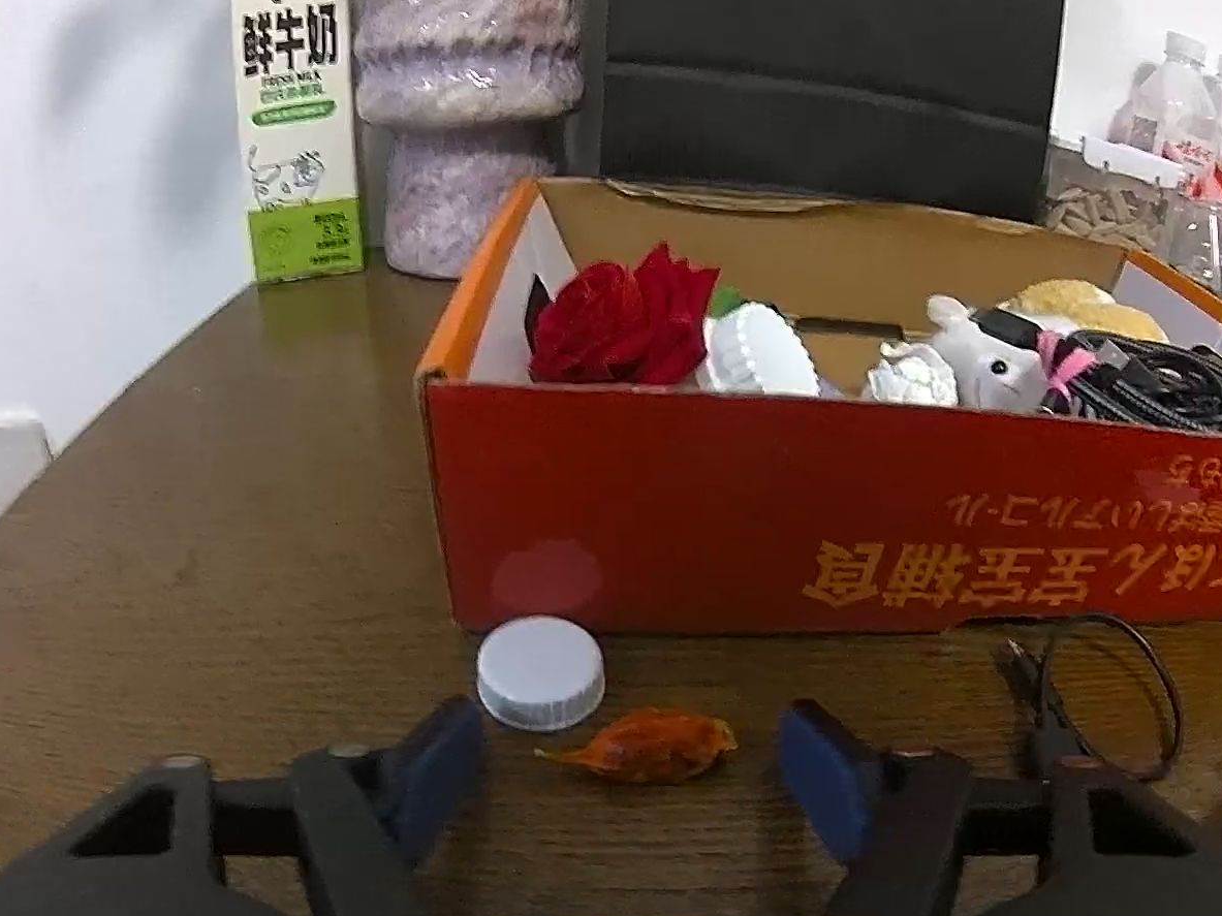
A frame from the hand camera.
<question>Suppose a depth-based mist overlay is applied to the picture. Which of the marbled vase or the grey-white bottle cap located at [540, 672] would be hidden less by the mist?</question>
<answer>The grey-white bottle cap.</answer>
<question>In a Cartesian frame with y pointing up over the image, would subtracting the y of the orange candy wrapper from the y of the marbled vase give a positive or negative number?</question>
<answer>Positive.</answer>
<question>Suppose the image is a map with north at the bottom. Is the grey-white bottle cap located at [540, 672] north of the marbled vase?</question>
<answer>Yes.</answer>
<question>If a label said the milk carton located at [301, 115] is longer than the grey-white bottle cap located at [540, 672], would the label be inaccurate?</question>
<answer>No.</answer>
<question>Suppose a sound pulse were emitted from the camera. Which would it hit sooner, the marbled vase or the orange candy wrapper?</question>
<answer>The orange candy wrapper.</answer>
